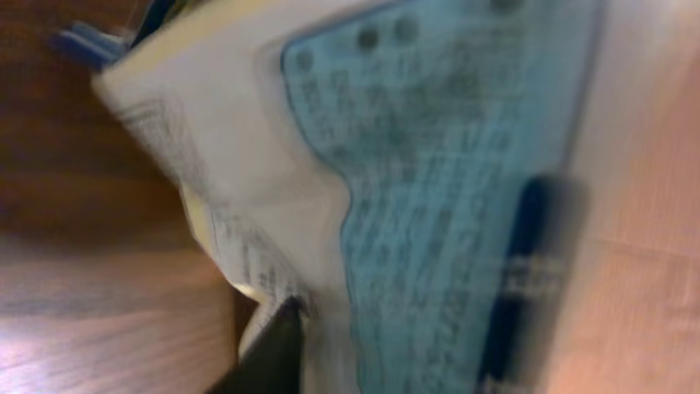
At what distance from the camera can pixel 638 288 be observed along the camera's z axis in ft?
0.86

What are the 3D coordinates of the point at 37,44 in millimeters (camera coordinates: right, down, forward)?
(-83, -41, 95)

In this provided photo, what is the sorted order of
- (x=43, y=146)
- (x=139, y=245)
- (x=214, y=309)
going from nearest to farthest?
(x=43, y=146) → (x=139, y=245) → (x=214, y=309)

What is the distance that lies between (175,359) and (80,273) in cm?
4.8

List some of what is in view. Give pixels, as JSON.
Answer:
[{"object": "pale packet", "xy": [439, 187]}]

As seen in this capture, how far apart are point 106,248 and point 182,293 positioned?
0.101ft

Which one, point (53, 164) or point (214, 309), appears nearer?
point (53, 164)

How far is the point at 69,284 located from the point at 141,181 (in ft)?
0.12

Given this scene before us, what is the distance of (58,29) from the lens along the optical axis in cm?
9.7

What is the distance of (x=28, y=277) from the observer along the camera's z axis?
9.9 centimetres

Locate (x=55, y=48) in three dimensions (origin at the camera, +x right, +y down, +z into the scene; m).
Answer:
(-0.081, -0.041, 0.097)

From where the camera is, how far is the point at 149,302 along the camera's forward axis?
0.402 feet

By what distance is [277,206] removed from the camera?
0.363 ft

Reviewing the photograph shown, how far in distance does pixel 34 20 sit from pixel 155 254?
7.5cm

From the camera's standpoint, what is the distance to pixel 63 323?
106 mm

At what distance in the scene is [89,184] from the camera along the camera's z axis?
0.11 meters

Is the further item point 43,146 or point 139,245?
point 139,245

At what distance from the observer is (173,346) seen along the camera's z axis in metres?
0.13
